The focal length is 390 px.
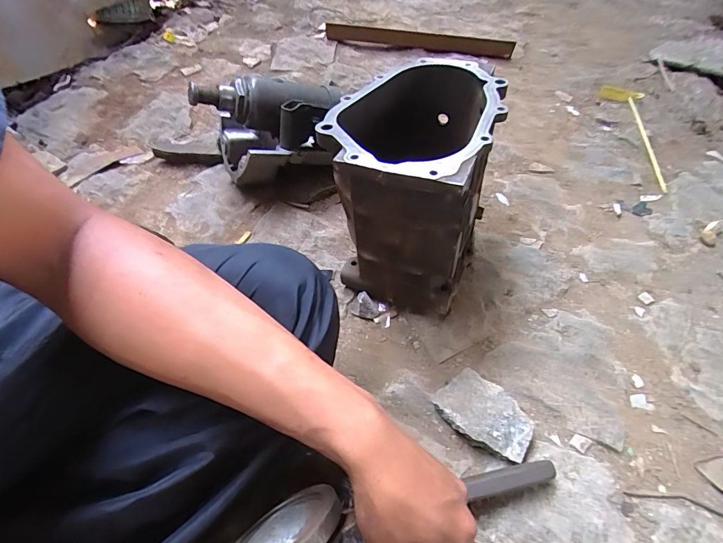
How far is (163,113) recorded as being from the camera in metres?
0.79

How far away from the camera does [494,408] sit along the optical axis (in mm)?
451

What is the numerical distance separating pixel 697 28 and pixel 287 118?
113.1cm

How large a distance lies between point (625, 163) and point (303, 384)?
2.541 ft

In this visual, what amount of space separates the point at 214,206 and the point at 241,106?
170 millimetres

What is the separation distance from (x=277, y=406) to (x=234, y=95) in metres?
0.48

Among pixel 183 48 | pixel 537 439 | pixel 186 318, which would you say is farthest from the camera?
pixel 183 48

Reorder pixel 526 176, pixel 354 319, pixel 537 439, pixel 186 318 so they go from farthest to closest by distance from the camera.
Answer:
pixel 526 176
pixel 354 319
pixel 537 439
pixel 186 318

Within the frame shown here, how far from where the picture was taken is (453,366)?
51.6 centimetres

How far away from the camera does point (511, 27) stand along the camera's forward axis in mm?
1066

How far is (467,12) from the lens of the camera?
3.579 feet

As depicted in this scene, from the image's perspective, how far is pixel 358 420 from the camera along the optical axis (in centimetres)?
25.0

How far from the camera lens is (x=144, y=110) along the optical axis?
80.0 cm

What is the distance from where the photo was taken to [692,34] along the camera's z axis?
992 millimetres

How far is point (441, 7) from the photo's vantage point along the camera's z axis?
1120 millimetres

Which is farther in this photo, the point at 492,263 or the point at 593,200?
the point at 593,200

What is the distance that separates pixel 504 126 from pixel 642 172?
0.27m

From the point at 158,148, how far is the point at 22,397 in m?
0.53

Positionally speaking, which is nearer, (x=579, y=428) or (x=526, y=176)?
(x=579, y=428)

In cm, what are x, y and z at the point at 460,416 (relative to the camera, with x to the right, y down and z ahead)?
(11.3, 16.6, 44.8)

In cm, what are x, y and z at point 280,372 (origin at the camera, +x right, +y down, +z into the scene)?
(-5.2, 6.5, 25.2)

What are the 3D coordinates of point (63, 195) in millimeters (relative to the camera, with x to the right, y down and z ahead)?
(-190, -48, 250)

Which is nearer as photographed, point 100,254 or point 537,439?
point 100,254
